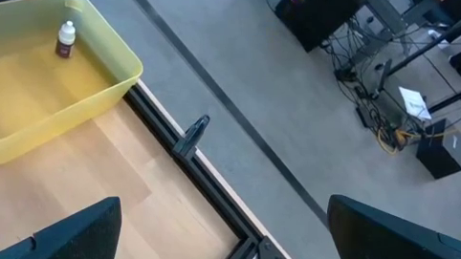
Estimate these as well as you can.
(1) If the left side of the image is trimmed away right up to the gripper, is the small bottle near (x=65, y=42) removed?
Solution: Yes
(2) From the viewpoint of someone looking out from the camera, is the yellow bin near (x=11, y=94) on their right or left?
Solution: Left
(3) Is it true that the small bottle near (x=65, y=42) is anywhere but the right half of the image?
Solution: Yes
